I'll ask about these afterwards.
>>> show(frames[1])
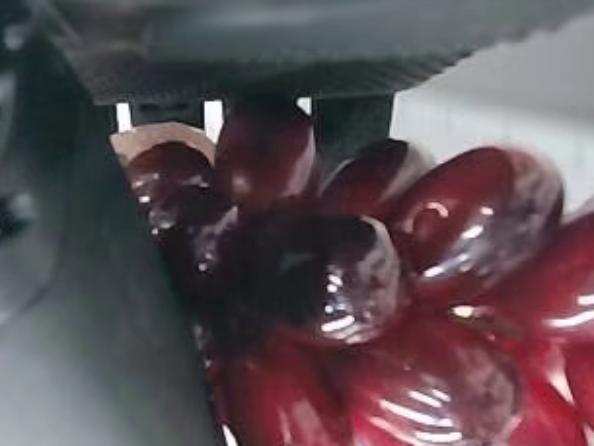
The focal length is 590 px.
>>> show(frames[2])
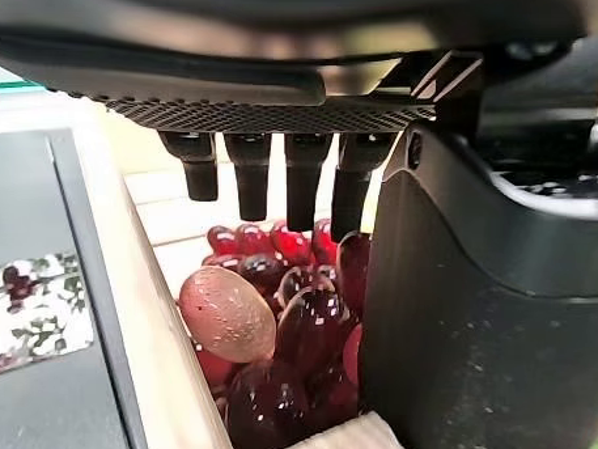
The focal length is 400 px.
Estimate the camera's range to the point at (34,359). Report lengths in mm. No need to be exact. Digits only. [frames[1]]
62
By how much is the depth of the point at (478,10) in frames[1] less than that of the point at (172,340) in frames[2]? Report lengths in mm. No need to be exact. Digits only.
31
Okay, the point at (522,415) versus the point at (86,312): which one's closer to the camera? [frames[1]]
point at (86,312)
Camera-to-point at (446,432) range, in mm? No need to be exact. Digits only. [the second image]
70
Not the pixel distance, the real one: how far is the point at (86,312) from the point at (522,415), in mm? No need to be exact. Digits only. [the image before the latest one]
80
